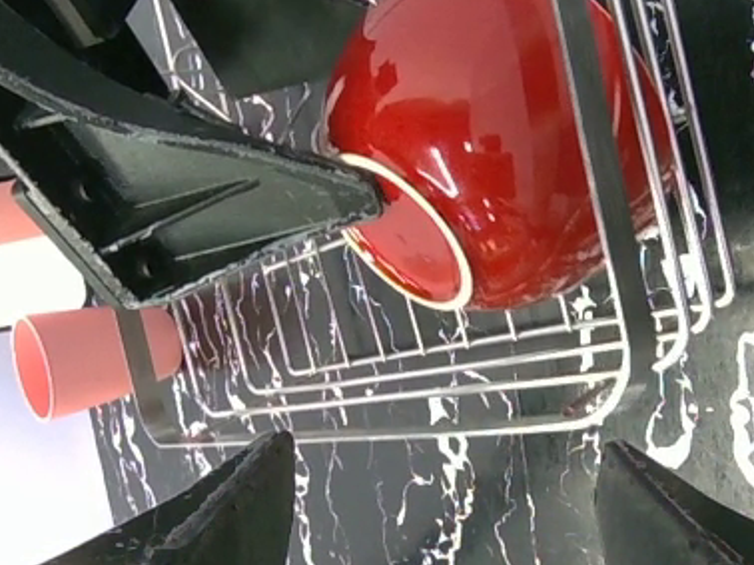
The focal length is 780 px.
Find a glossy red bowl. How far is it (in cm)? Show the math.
Location: (449, 100)
Edge pixels: (340, 153), (571, 107)
Size in the image = sqrt((571 - 340)**2 + (153 - 107)**2) = 236 px
Real size ~ 6.6 cm
Depth = focal length * real size / size in the image = 780 * 6.6 / 236 = 21.8 cm
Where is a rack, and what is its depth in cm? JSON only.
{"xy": [304, 342], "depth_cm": 48.7}
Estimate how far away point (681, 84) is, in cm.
28.0
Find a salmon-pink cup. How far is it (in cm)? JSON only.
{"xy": [68, 352], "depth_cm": 54.2}
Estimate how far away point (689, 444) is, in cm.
30.8
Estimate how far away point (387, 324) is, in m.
0.426
